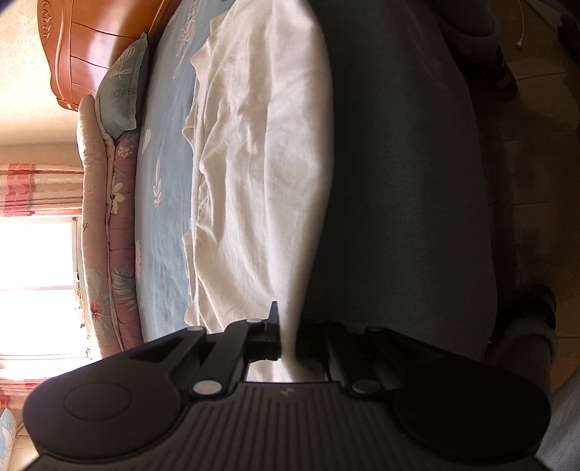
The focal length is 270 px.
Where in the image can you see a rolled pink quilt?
(109, 217)

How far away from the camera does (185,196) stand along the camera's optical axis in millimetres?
333

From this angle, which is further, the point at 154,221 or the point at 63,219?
the point at 63,219

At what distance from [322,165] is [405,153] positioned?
0.118ft

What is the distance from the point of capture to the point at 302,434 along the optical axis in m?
0.046

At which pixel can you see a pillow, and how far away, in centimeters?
[123,90], 67.7 centimeters

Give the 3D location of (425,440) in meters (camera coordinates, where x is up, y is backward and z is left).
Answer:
(-0.040, -0.039, -0.028)

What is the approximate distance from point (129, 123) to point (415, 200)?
96.3cm

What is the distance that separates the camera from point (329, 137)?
0.352ft

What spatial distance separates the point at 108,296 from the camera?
0.797 meters

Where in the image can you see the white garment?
(253, 162)

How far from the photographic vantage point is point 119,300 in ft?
2.642

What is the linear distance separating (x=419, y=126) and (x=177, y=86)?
48.3cm

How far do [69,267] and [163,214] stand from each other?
237.0 centimetres

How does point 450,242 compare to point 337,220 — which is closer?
point 450,242

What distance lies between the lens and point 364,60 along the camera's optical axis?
110 mm

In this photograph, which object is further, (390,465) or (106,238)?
(106,238)

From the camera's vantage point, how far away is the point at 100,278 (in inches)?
30.74

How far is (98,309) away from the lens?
0.766 m

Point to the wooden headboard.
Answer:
(93, 47)

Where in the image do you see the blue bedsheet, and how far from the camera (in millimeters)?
[162,217], 455 millimeters

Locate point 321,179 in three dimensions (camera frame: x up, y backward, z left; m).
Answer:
(0.026, -0.107, -0.014)
